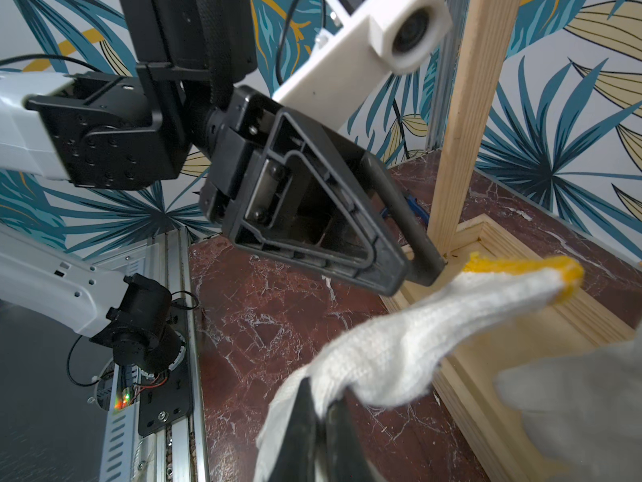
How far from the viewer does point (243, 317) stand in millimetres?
479

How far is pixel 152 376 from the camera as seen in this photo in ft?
1.343

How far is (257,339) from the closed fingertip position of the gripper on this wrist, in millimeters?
381

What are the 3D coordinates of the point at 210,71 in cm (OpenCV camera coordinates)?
(-6.7, -9.6, 16.2)

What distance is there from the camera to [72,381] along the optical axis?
429 millimetres

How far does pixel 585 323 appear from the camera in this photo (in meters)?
0.368

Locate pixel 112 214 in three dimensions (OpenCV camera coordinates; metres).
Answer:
(-0.454, -0.054, 0.583)

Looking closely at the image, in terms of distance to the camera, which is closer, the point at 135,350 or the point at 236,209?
the point at 236,209

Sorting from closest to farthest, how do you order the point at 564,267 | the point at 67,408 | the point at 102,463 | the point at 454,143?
the point at 564,267, the point at 454,143, the point at 102,463, the point at 67,408

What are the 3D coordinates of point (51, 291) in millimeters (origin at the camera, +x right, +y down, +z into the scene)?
(-287, 50, 285)

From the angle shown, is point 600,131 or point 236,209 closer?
point 236,209

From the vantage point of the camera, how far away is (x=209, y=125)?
0.185 metres

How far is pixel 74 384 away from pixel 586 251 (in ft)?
2.907

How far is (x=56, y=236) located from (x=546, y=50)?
1023 millimetres

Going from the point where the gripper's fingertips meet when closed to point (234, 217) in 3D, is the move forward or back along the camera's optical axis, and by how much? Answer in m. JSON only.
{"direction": "forward", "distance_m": 0.036}

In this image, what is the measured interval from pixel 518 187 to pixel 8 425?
3.330 ft

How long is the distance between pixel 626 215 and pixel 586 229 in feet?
0.216

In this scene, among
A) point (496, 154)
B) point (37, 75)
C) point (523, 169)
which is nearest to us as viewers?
point (37, 75)

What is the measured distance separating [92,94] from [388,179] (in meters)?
0.223

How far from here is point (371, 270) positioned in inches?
4.28

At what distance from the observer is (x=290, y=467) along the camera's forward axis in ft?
0.201

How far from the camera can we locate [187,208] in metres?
0.643

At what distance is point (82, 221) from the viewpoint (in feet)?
1.858

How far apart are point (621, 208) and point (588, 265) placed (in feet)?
0.375

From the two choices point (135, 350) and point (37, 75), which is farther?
point (135, 350)

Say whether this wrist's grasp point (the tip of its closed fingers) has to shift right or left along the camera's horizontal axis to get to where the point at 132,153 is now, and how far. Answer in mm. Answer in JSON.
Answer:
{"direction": "left", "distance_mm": 128}

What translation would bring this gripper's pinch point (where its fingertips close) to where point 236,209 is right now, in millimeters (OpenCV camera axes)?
(-41, -64, 37)
